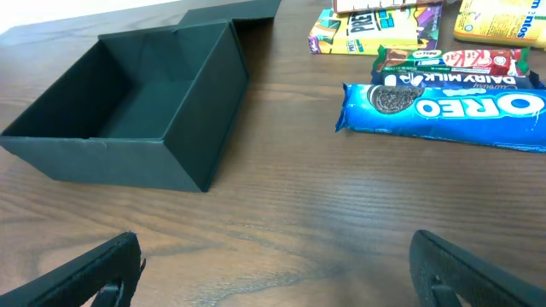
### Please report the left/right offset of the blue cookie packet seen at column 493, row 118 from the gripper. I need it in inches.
6.8 inches to the right

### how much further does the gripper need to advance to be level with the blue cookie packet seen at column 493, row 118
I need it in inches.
about 5.2 inches

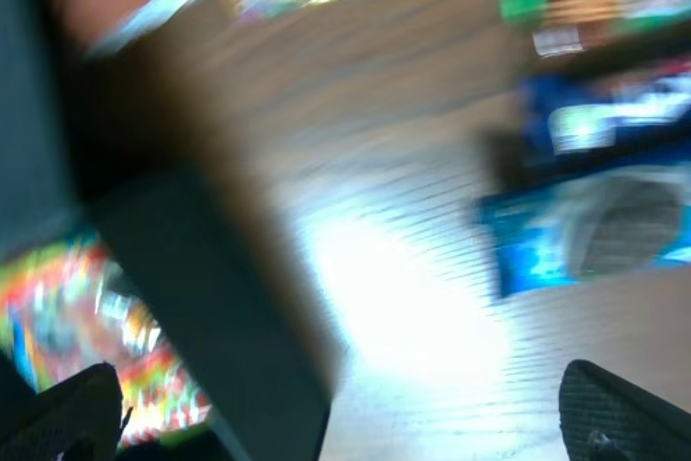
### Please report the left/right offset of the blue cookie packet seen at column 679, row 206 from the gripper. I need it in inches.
4.7 inches to the right

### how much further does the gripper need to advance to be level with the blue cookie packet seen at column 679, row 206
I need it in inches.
about 2.9 inches

